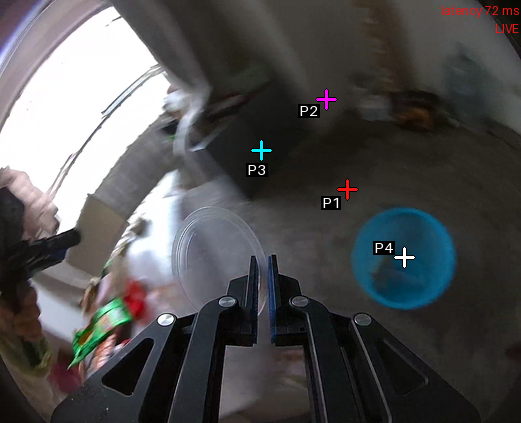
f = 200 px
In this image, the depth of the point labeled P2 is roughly 1.040 m.
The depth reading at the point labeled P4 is 0.511 m.
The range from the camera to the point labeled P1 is 0.813 m.
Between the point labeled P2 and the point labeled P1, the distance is 0.641 m.
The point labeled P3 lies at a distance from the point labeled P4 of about 0.843 m.
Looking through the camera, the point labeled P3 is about 1.028 m away.
